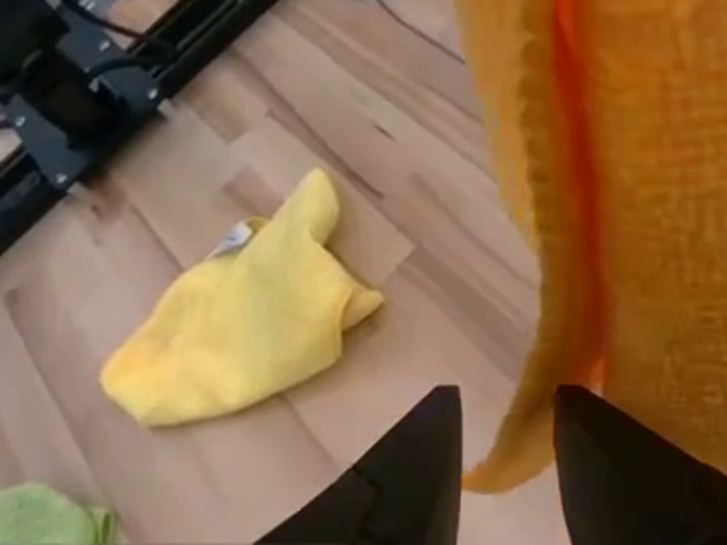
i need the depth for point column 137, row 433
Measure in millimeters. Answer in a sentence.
The estimated depth of point column 137, row 433 from the camera is 479 millimeters.

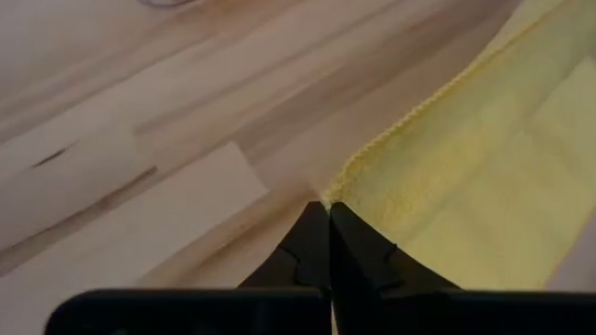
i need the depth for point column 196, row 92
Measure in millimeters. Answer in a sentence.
The estimated depth of point column 196, row 92 from the camera is 239 millimeters.

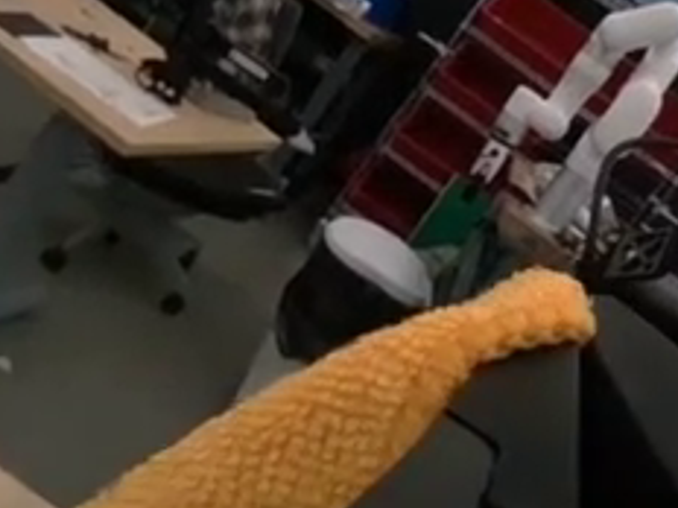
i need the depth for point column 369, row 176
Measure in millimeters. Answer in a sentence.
The estimated depth of point column 369, row 176 from the camera is 4295 millimeters.

